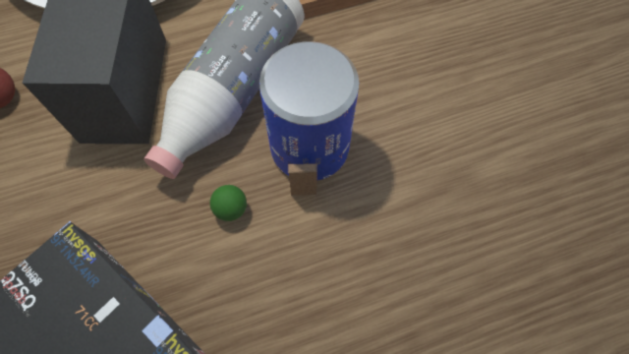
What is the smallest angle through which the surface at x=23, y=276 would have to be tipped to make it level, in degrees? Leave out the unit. 0
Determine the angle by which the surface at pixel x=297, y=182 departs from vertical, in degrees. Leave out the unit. 0
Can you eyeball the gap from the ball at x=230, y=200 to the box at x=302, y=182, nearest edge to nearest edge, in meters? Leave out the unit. 0.039
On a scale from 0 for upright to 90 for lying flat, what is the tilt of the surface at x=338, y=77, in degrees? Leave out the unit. 90
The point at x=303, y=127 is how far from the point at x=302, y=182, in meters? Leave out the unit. 0.073
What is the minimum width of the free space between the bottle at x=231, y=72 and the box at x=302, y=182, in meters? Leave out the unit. 0.070
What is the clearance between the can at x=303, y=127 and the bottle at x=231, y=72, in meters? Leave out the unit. 0.027
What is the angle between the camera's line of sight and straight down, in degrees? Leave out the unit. 24
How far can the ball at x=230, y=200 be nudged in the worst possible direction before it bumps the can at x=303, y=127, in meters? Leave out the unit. 0.041
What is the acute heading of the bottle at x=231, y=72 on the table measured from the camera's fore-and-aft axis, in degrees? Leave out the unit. 26
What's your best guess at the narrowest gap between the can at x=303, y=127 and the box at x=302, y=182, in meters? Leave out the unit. 0.004
